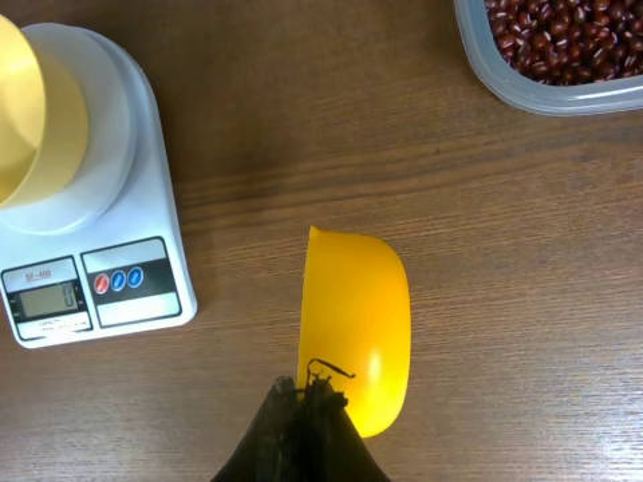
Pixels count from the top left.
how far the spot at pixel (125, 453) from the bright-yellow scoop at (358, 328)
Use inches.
about 11.7 inches
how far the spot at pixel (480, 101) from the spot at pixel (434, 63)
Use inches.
about 1.4 inches
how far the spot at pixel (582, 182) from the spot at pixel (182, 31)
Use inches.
about 10.9 inches
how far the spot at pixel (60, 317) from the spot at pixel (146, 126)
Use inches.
about 6.1 inches
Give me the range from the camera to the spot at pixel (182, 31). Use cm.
about 30.4 centimeters
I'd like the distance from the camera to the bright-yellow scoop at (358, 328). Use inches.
about 4.3 inches
